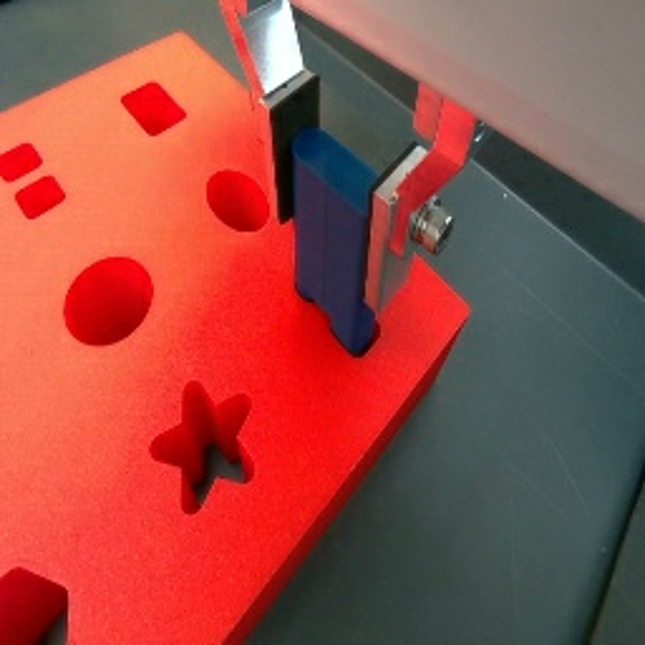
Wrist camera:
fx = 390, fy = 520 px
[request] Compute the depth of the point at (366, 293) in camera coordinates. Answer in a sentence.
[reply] I'd say 13 centimeters.
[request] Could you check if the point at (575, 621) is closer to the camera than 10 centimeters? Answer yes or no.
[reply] No
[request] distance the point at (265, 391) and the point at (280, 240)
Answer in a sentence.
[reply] The distance is about 6 centimeters.
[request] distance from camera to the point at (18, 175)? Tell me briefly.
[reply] 20 centimeters or so.
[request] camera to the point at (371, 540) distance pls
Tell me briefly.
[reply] Looks like 18 centimeters.
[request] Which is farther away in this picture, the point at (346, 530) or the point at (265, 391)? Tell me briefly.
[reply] Probably the point at (346, 530).
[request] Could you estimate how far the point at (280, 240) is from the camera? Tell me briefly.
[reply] Approximately 18 centimeters.
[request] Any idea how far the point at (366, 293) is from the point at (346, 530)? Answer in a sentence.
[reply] My estimate is 9 centimeters.
